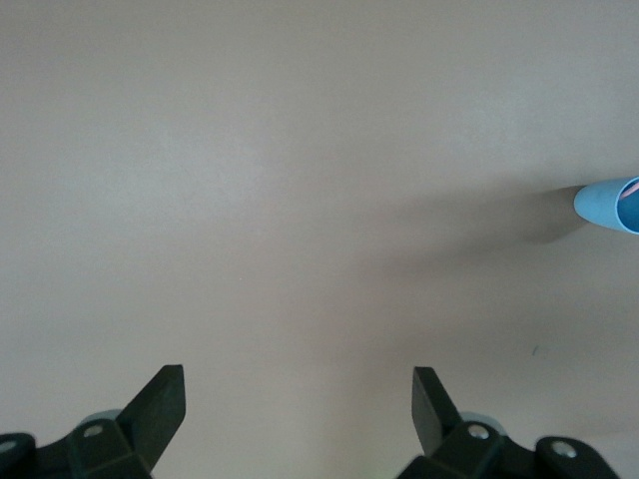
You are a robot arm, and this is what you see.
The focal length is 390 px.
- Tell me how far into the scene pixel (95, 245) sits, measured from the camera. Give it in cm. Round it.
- The camera is 61 centimeters from pixel (95, 245).
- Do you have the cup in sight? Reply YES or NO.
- YES
